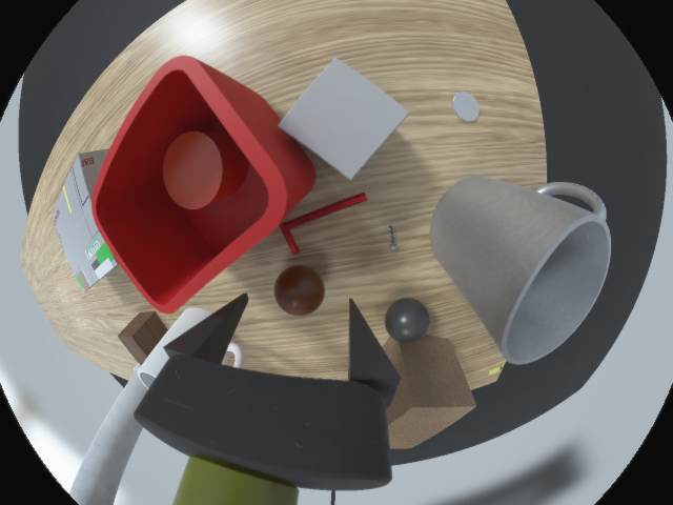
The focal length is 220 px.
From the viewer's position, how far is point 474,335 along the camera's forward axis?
21.5cm

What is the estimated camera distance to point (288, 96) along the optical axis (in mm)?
129

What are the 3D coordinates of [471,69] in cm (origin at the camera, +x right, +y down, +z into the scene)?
(10.4, -14.1, 10.9)

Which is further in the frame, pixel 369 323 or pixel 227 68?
pixel 369 323

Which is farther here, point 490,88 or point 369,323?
point 369,323

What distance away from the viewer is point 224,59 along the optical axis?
4.46 inches

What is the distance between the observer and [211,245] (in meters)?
0.177

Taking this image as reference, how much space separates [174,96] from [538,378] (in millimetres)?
3056

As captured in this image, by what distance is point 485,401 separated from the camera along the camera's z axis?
1536mm

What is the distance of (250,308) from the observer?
20.7 cm

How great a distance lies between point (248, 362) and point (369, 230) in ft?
0.724

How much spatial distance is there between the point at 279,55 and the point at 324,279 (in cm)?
18.4

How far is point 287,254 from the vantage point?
18.0 centimetres

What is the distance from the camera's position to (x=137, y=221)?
11.4cm

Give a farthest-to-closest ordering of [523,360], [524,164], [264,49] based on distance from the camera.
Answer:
[524,164], [264,49], [523,360]

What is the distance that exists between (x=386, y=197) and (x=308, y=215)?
58 mm

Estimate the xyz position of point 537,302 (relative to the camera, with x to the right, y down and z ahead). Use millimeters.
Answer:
(143, 36, 111)
